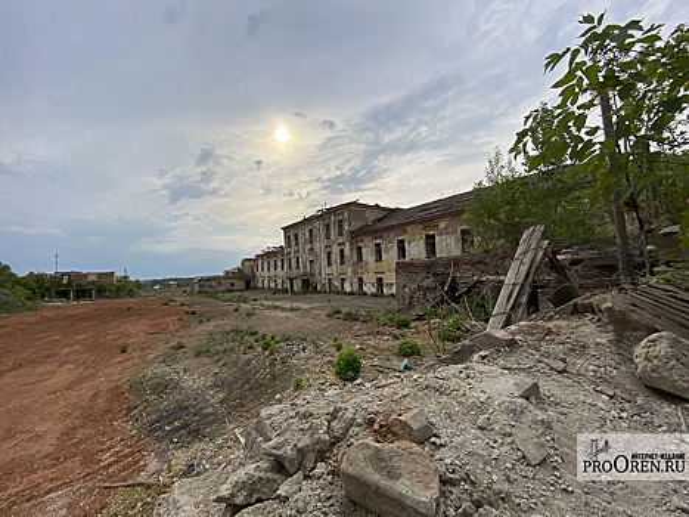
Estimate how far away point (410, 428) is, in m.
2.182
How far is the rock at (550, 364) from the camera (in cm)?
315.0
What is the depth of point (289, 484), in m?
2.230
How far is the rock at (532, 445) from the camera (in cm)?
201.0
